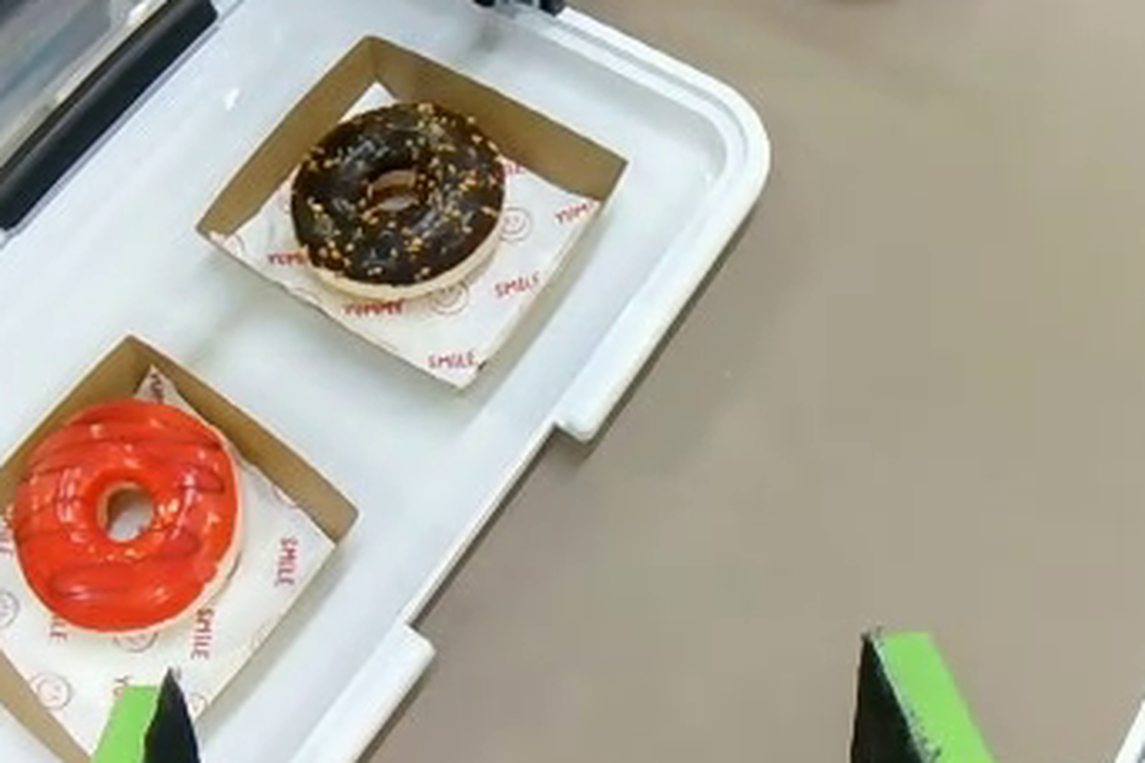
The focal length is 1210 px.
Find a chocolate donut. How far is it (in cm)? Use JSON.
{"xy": [400, 195], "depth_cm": 51.8}
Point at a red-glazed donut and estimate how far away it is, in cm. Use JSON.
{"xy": [108, 583], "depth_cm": 43.7}
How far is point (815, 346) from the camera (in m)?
0.510
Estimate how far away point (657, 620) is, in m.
0.460
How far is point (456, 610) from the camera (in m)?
0.465
